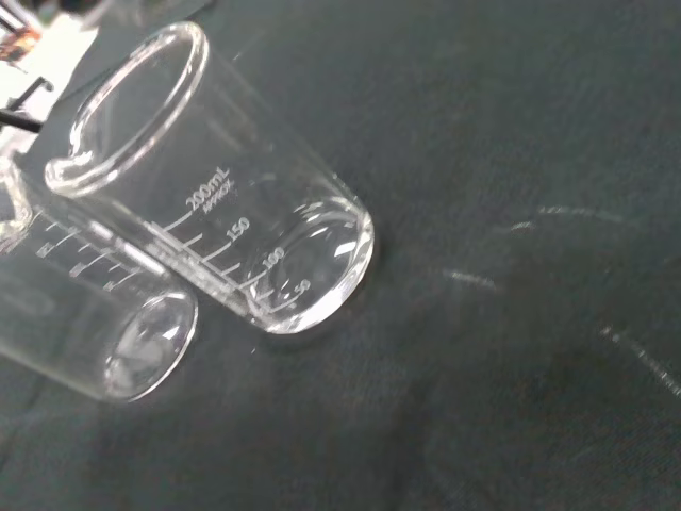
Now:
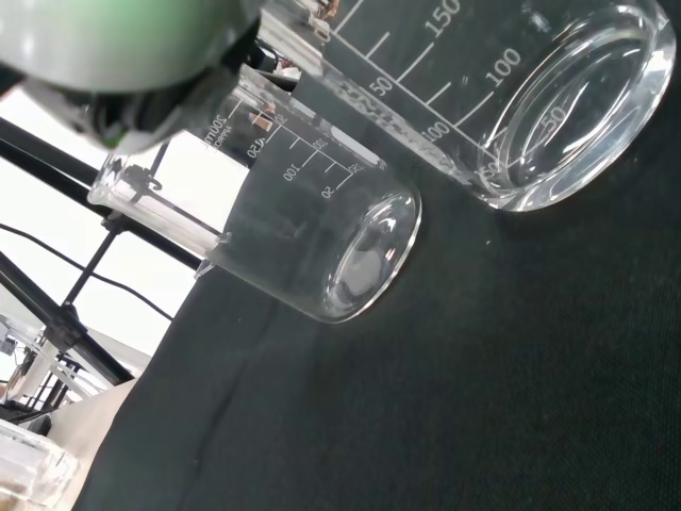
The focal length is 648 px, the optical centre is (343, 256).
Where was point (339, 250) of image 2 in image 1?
[116, 337]
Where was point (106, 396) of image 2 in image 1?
out of view
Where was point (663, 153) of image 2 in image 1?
[364, 310]
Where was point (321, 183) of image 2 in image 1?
[104, 279]
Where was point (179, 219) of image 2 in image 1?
out of view
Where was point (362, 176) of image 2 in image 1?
[140, 276]
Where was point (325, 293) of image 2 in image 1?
[105, 374]
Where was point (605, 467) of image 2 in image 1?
out of view
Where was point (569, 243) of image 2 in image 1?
[310, 361]
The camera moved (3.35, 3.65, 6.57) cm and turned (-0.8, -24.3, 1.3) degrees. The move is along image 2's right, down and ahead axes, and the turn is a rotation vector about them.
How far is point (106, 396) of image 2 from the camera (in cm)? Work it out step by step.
Match in image 1: out of view, so can't triangulate
Depth ~ 65.0 cm
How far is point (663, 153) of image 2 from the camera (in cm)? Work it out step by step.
Match in image 1: (364, 310)
Lens distortion: small
Corrected for the turn = (364, 310) rotated by (0.8, 24.3, -1.3) degrees = (662, 302)
Disparity in y = 302 - 153 = 149 px
Pixels from centre = 302 - 256 = 46 px
Depth = (focal length * move down - pixels from centre * move ahead) / disparity = (648 * 3.65 - 46 * 6.57) / 149 = (2365.2 - 302.22) / 149 = 2062.98 / 149 = 13.8 cm
